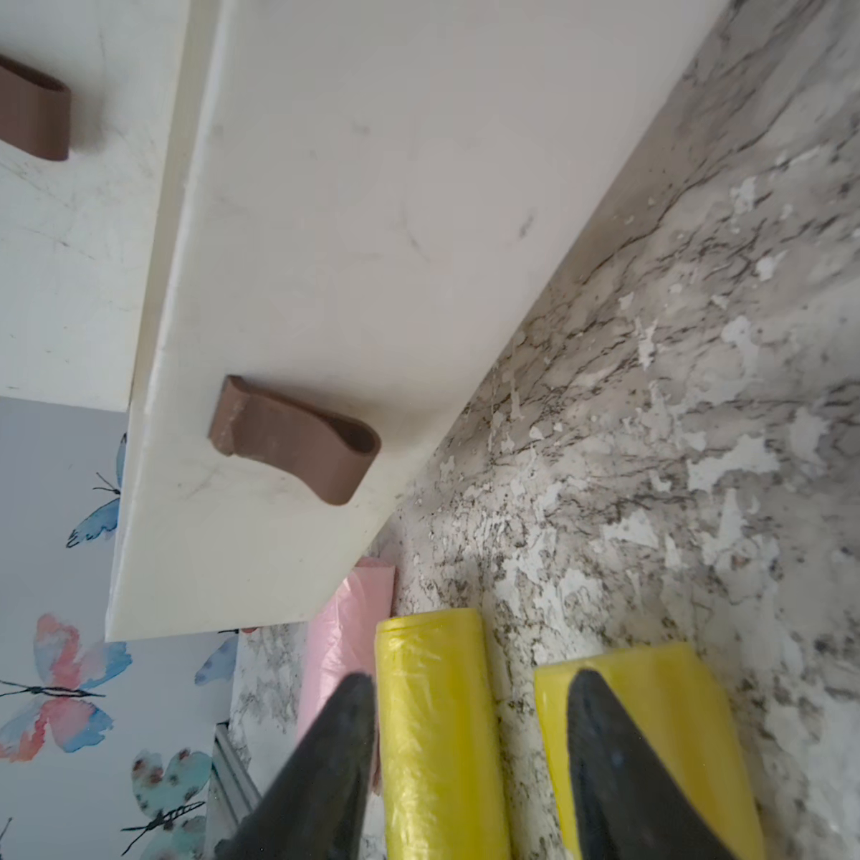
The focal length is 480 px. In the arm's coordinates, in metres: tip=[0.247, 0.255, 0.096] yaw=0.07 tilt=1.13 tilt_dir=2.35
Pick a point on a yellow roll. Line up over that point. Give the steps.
Yellow roll: pixel (441, 747)
Going straight down, the gripper lands at: (641, 672)
Offset right in the image ≈ -0.095 m
Offset up in the image ≈ -0.038 m
Image right, in the arm's axes = (cos(yaw), sin(yaw)) = (cos(0.07), sin(0.07)) = (0.998, 0.070)
Image up, in the arm's axes = (-sin(yaw), cos(yaw)) = (-0.070, 0.998)
Move = offset right × image right + offset up × image up = -0.095 × (0.998, 0.070) + (-0.038) × (-0.070, 0.998) = (-0.092, -0.045) m
Target = tip + move = (0.247, 0.255) + (-0.092, -0.045) = (0.155, 0.210) m
Length of the move = √((-0.092)² + (-0.045)²) = 0.102 m
Lined up already (within 0.02 m)? 0.102 ≥ 0.02, so no
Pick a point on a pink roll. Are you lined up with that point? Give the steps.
Pink roll: pixel (340, 643)
Going straight down, the gripper lands at: (641, 672)
Offset right in the image ≈ -0.196 m
Offset up in the image ≈ -0.011 m (as if seen from straight overhead; perspective puts the point's pixel above the landing spot)
Image right, in the arm's axes = (cos(yaw), sin(yaw)) = (cos(0.07), sin(0.07)) = (0.998, 0.070)
Image up, in the arm's axes = (-sin(yaw), cos(yaw)) = (-0.070, 0.998)
Move = offset right × image right + offset up × image up = -0.196 × (0.998, 0.070) + (-0.011) × (-0.070, 0.998) = (-0.195, -0.025) m
Target = tip + move = (0.247, 0.255) + (-0.195, -0.025) = (0.052, 0.230) m
Length of the move = √((-0.195)² + (-0.025)²) = 0.197 m
Lined up (within 0.02 m)? 0.197 ≥ 0.02, so no
